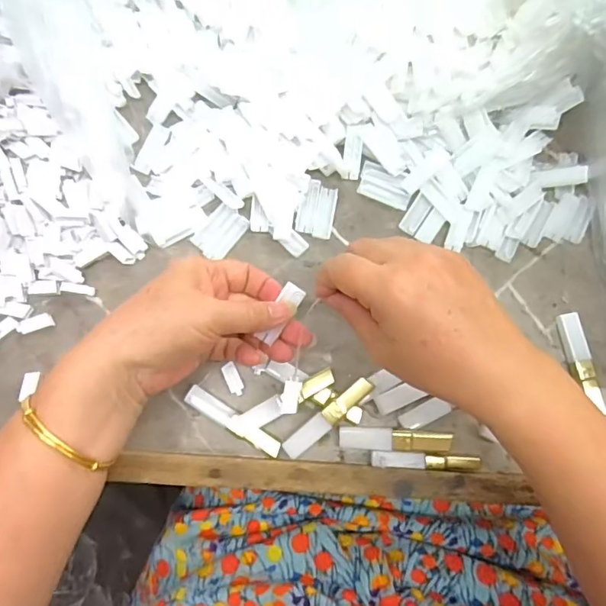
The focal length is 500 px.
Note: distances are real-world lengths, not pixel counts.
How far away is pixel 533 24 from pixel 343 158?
160 millimetres

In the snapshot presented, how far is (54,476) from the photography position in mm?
251

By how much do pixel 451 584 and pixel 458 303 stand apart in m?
0.239

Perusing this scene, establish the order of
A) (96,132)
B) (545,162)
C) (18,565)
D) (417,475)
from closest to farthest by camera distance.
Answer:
1. (18,565)
2. (417,475)
3. (96,132)
4. (545,162)

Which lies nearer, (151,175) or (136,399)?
(136,399)

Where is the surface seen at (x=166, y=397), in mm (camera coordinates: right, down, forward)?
(-98, 68, 359)

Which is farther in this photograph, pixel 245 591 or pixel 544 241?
pixel 544 241

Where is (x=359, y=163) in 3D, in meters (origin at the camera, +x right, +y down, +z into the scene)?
(0.045, -0.111, 0.396)

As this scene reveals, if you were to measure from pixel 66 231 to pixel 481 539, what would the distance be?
1.288 ft

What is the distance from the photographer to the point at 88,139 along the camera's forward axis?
0.360 meters

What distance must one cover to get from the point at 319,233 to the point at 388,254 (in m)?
0.127

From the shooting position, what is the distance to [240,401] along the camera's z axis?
14.07 inches

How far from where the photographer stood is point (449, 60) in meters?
0.368

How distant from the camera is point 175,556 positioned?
41.2 centimetres

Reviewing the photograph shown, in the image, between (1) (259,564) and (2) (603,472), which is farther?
(1) (259,564)

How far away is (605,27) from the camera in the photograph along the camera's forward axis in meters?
0.303

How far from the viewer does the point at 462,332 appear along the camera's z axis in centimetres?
24.3

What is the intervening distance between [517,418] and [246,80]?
1.030 feet

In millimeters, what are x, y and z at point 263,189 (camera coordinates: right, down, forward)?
(-30, -87, 382)

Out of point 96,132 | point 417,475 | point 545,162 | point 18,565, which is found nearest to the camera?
point 18,565

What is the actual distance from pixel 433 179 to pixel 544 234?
97mm

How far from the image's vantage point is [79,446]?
25.9cm

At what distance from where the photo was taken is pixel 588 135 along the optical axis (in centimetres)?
39.2
